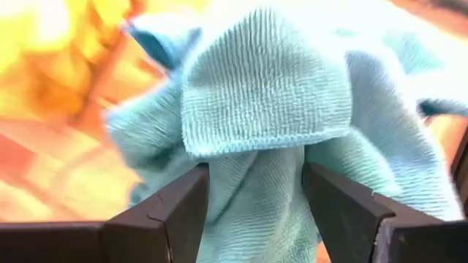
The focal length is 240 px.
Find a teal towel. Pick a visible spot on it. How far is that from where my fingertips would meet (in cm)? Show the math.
Where the fingertips would meet: at (260, 173), depth ≈ 10.9 cm
Teal towel: at (270, 109), depth ≈ 9.3 cm
Forward = object depth − fingertip depth = 9.3 − 10.9 = -1.6 cm
Right of the fingertips ≈ 0.2 cm
Down from the fingertips ≈ -2.7 cm
Distance = √(forward² + right² + down²) = √((-1.6)² + 0.2² + (-2.7)²) = 3.1 cm
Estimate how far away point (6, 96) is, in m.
0.184
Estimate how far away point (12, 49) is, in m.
0.167
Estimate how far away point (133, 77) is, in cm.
26.2
